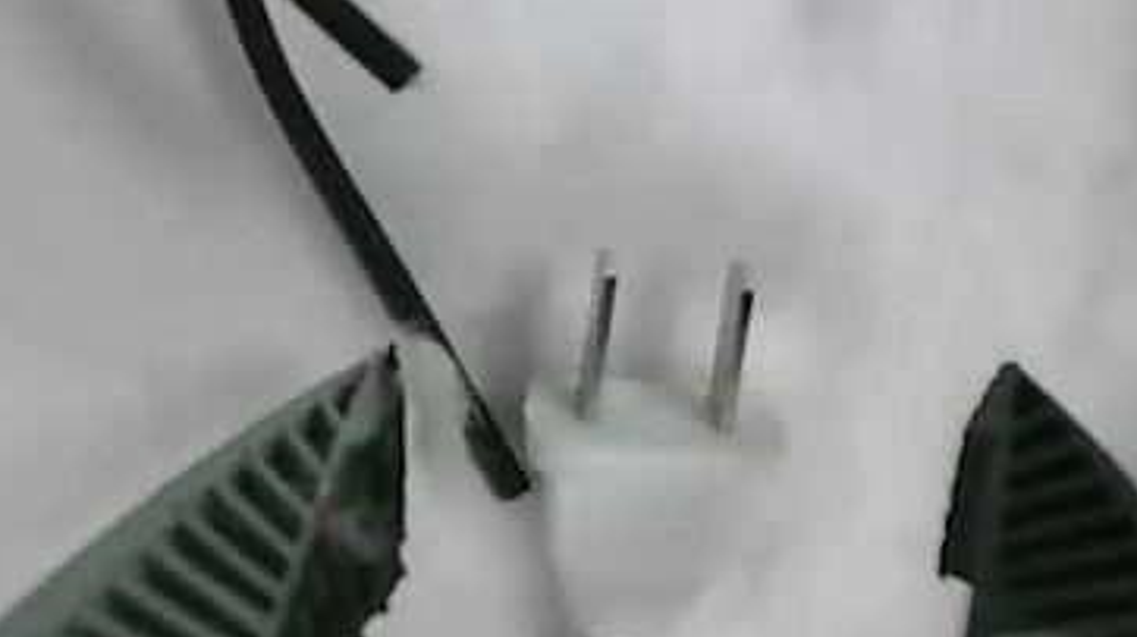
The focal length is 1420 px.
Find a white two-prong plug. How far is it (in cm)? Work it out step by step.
Position in the image: (654, 472)
Opposite edges: (548, 521), (757, 495)
Size in the image = sqrt((757 - 548)^2 + (521 - 495)^2) = 211 px
Real size: about 2.1 cm
Depth = focal length * real size / size in the image = 1420 * 2.1 / 211 = 14.1 cm
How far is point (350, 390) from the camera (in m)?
0.118
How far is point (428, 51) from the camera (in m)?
0.133
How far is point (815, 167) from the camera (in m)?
0.140
